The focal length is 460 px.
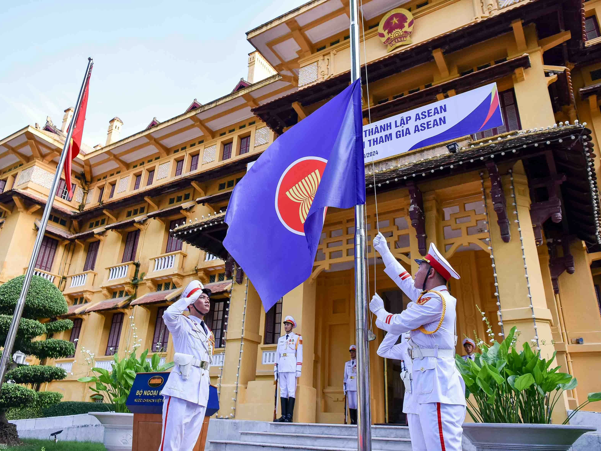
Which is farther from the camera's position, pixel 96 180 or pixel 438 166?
pixel 96 180

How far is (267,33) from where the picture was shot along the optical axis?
1476 centimetres

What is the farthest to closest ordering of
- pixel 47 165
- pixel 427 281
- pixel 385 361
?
pixel 47 165
pixel 385 361
pixel 427 281

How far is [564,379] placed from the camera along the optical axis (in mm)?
5177

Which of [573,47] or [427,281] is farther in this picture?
[573,47]

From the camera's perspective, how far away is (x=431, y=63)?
1203 centimetres

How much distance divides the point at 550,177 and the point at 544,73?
10.9ft

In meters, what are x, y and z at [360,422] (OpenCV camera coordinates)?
(0.41, 1.36, 3.15)

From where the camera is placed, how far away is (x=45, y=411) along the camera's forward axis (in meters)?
15.6

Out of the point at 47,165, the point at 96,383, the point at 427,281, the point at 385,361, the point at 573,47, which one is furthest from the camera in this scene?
the point at 47,165

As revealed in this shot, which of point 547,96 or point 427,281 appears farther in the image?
point 547,96

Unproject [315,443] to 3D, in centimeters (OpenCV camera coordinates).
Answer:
(25, 352, 739)

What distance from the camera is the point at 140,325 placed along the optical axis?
18.2 meters

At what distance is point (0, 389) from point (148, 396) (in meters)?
3.46

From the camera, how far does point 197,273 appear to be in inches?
690

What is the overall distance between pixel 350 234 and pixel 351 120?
20.7 ft

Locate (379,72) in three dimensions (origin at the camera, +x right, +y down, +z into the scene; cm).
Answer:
(211, -410, 1229)

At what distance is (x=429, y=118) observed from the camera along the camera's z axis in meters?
9.28

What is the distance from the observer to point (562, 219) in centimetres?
1028

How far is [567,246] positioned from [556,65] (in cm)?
493

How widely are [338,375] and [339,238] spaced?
447 centimetres

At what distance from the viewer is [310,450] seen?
691 cm

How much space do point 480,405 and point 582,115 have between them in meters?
11.2
